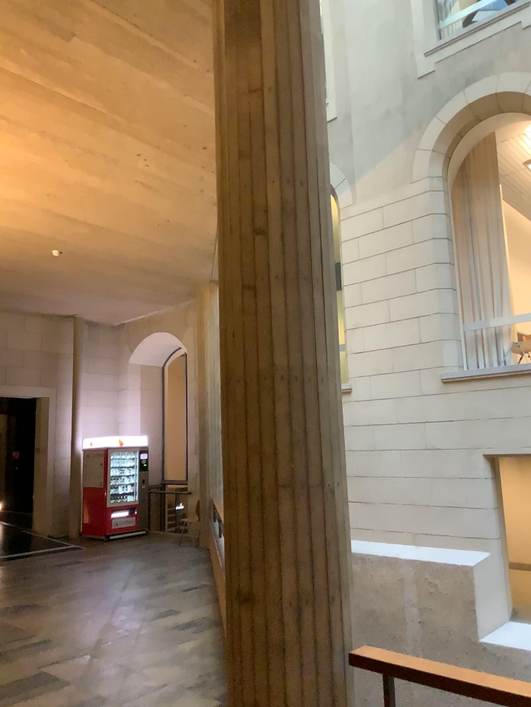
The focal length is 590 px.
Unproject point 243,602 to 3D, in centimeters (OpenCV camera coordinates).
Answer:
(-8, 102, 233)

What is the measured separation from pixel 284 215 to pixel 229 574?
1.51 metres

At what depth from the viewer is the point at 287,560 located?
2268 millimetres

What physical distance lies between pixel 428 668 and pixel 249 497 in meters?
0.88

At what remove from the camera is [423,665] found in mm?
2021

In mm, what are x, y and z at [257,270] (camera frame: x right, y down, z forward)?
(-30, -320, 2498)

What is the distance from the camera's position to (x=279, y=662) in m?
2.21

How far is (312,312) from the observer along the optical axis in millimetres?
2473

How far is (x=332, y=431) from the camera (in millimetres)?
2426

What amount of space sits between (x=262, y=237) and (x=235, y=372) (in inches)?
23.2

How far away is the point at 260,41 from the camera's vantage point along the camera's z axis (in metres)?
2.66

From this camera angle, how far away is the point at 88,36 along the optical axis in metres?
4.32

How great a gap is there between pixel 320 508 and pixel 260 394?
51cm

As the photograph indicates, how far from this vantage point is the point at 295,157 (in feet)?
8.52

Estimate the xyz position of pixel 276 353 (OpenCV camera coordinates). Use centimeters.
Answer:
(5, 3, 240)

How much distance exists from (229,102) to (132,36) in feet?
7.44

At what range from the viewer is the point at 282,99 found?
103 inches
